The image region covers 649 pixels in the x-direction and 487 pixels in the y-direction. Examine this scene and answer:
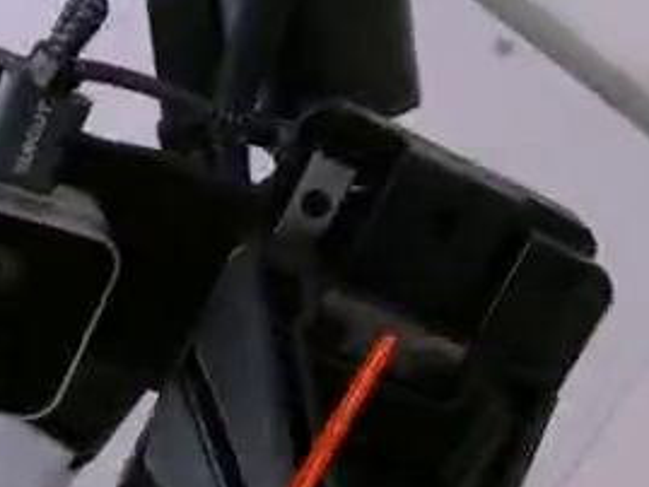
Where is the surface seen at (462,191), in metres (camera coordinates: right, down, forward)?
(0.026, -0.010, 0.179)

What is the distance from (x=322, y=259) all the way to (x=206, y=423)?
0.04 metres

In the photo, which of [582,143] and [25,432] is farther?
[582,143]

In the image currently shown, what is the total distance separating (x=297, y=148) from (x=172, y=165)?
26 mm

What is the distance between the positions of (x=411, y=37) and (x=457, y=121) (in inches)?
26.54

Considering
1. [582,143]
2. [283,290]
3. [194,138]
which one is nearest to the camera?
[283,290]

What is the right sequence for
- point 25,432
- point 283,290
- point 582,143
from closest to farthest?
point 283,290, point 25,432, point 582,143

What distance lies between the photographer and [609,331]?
0.93 m

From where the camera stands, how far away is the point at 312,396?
0.15m

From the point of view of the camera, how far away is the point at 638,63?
34.52 inches

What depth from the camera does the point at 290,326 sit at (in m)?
0.16

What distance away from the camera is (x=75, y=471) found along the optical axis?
28.9 centimetres

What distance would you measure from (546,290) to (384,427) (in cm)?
4.0

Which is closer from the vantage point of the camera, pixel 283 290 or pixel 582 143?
pixel 283 290

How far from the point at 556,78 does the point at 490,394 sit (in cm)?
79.9

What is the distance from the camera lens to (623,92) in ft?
3.05

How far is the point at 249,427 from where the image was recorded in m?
0.15

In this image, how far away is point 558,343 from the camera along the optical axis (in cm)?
17.8

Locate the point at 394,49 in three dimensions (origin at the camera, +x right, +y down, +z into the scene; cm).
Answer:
(1.8, -5.0, 24.3)

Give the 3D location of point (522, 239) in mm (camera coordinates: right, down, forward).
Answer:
(38, -1, 180)

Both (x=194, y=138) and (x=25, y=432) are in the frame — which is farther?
(x=25, y=432)

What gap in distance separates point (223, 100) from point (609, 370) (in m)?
0.77

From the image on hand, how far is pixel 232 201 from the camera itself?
0.639 feet
